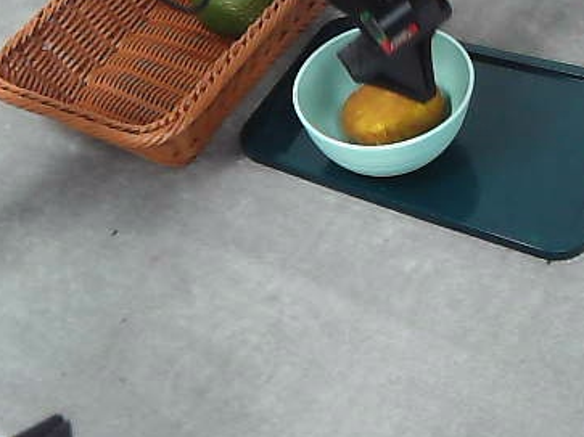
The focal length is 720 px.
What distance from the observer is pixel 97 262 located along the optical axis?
51.7 cm

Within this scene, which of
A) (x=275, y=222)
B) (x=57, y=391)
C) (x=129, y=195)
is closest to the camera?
(x=57, y=391)

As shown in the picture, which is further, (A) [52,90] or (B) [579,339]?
(A) [52,90]

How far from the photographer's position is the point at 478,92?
1.758ft

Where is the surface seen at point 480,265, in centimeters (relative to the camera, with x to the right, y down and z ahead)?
(11.8, 3.0, 44.9)

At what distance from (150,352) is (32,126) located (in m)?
0.257

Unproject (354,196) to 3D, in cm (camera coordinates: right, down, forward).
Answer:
(4.4, -1.5, 50.5)

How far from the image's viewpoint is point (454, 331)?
42.5 cm

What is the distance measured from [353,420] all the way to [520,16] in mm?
358

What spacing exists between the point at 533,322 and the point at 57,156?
387mm

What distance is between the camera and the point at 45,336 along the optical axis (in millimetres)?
487

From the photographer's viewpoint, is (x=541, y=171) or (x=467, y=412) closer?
(x=467, y=412)

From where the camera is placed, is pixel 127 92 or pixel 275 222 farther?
pixel 127 92

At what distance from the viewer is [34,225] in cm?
55.1

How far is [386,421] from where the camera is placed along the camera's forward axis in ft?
1.311

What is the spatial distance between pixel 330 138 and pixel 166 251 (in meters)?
0.143

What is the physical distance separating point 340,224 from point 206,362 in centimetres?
12.9

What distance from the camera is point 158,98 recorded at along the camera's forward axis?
0.595 metres

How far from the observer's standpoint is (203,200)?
1.746 ft

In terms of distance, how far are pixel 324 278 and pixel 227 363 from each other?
82 millimetres

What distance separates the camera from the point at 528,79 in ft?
1.744

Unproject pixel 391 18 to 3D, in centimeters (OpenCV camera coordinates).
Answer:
(5.8, -11.7, 42.9)

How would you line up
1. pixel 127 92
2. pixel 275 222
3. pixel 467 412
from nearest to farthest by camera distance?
1. pixel 467 412
2. pixel 275 222
3. pixel 127 92
